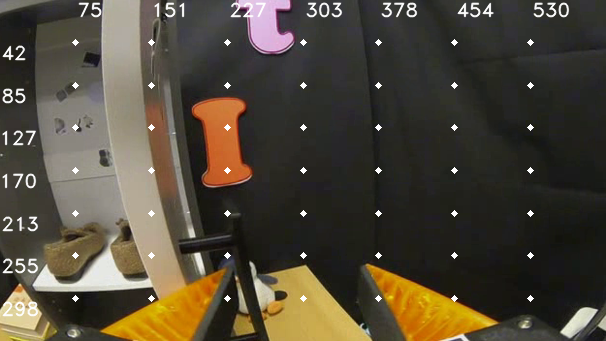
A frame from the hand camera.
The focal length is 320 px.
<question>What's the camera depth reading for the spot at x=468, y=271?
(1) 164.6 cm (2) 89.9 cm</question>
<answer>(2)</answer>
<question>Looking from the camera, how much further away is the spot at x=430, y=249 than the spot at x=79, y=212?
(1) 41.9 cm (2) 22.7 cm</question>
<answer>(1)</answer>
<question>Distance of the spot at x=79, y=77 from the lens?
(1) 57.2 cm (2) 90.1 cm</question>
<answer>(1)</answer>
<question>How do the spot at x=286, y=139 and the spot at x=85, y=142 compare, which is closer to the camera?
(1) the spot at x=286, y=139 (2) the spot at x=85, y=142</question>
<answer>(2)</answer>
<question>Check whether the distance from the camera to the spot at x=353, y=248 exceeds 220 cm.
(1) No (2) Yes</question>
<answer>(1)</answer>
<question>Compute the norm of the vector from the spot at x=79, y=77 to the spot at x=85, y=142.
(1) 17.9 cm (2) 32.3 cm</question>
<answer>(1)</answer>
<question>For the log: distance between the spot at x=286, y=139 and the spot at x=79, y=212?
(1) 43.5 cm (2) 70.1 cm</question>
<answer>(2)</answer>
